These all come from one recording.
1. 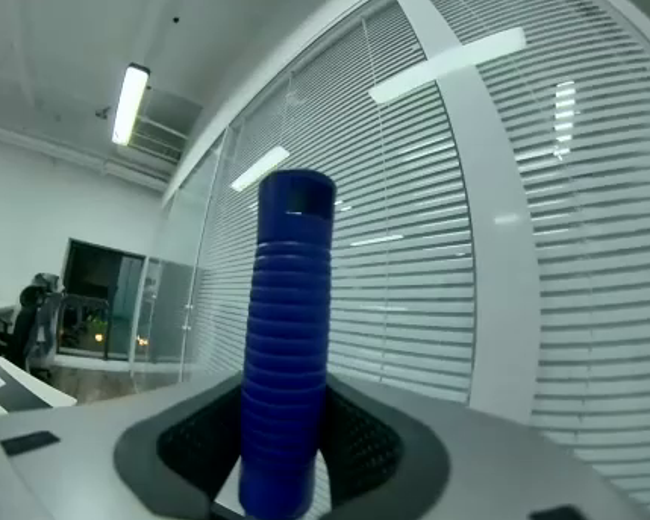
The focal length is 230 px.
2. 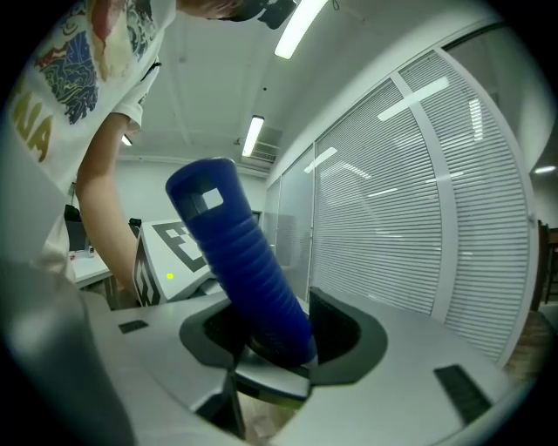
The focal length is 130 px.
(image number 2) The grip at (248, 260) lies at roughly 0.06 meters from the camera.
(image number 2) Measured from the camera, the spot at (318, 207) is 1.51 meters away.
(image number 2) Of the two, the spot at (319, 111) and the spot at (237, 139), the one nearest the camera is the spot at (319, 111).
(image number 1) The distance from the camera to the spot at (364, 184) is 0.52 meters.
